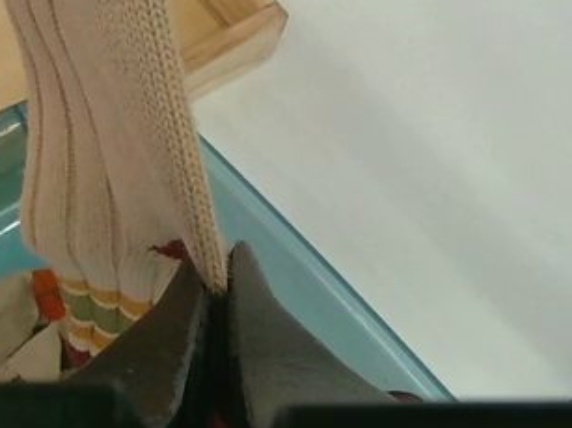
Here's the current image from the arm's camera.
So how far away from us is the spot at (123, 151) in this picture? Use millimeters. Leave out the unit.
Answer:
129
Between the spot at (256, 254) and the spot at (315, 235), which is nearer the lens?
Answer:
spot at (256, 254)
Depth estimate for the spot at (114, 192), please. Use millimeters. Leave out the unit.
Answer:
140
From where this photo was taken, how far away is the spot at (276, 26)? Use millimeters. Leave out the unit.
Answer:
532
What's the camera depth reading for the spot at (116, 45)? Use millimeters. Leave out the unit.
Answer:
113
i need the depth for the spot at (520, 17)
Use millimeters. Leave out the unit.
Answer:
674
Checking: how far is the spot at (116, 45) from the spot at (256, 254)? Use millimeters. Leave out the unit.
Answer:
322
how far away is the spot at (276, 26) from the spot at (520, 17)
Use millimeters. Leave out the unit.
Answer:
266
